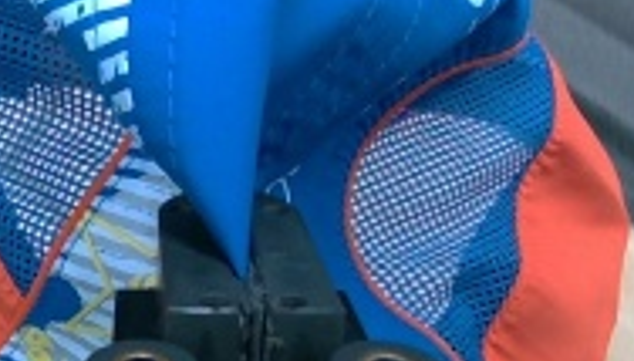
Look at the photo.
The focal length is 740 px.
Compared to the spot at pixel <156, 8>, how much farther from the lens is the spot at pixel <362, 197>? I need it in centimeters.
3.8
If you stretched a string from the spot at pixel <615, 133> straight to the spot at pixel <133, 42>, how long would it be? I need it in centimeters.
155.6
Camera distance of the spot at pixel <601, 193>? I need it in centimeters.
14.5
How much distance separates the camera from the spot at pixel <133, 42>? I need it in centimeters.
9.3
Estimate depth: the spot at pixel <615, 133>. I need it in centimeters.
153.8
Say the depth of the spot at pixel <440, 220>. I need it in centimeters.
13.6
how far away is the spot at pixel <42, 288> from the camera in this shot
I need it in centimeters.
12.4
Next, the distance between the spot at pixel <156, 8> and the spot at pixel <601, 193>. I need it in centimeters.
9.0
